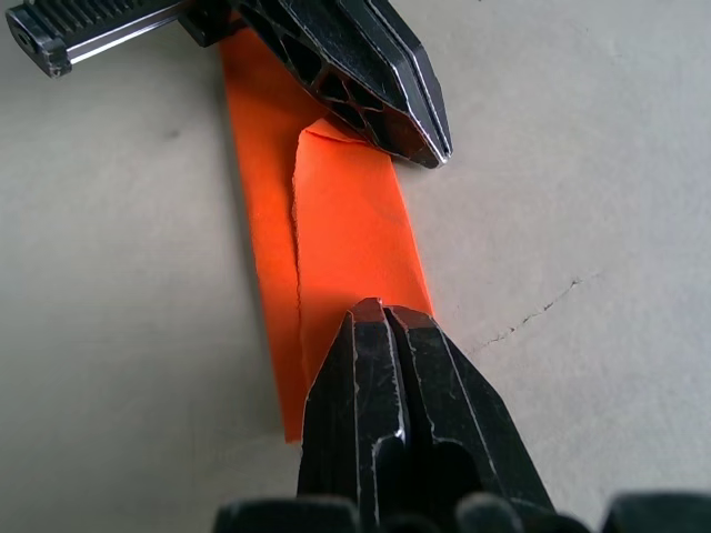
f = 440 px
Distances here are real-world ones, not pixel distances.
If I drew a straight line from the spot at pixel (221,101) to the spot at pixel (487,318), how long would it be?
0.097m
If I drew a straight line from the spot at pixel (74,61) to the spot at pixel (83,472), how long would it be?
0.097m
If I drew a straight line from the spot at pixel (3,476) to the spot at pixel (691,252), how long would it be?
0.172m
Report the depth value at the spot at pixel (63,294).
0.101m
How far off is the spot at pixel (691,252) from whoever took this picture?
0.117m
